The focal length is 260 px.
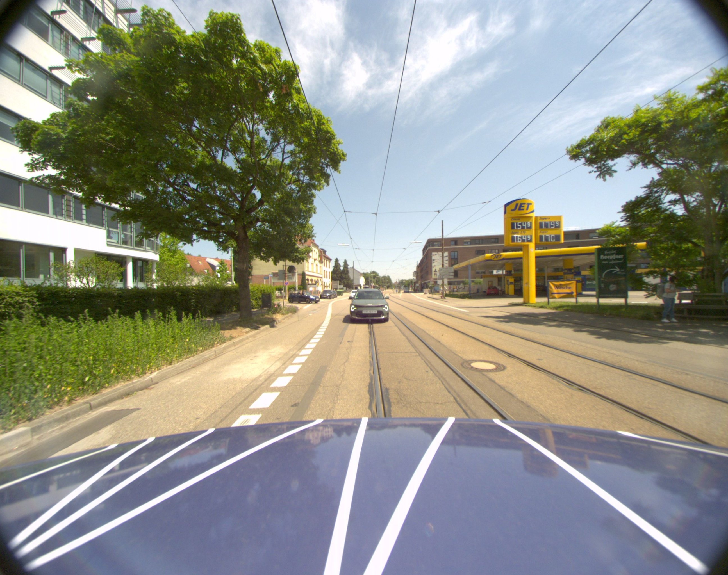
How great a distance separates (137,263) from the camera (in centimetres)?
1951

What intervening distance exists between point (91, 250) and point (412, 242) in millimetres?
31959

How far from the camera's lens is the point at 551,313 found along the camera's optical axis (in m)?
14.9

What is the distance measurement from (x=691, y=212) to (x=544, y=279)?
44.9 metres

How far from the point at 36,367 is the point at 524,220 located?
2337 centimetres

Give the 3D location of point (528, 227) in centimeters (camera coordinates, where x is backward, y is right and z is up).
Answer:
(-1907, 1219, 466)

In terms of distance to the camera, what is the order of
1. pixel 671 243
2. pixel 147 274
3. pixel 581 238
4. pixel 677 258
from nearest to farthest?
pixel 671 243, pixel 677 258, pixel 147 274, pixel 581 238

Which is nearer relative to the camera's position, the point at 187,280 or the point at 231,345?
the point at 231,345

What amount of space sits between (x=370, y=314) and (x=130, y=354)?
28.8ft

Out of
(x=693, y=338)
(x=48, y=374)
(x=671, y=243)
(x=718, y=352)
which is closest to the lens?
(x=48, y=374)

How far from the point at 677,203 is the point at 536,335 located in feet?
38.5

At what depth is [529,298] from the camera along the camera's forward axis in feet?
62.8

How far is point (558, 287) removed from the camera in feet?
54.6

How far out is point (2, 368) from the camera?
330cm

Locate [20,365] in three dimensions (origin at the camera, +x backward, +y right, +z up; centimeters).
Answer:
(-339, -457, -100)

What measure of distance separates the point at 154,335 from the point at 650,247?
22.0m

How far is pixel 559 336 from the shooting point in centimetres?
842

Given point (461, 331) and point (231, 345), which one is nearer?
point (231, 345)

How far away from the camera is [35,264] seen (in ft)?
45.0

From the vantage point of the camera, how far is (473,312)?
16499 millimetres

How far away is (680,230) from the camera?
41.3ft

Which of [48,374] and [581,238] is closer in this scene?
[48,374]

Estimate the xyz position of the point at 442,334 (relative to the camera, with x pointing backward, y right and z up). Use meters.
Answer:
(-9.02, 2.73, -1.56)
